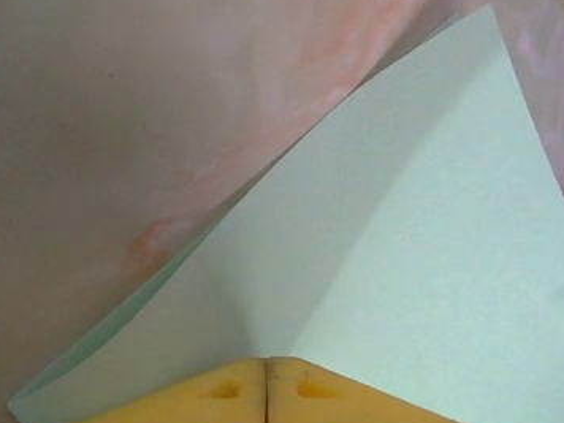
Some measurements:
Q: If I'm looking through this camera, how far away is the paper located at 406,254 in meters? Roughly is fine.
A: 0.11
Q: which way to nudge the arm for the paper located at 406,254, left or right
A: right
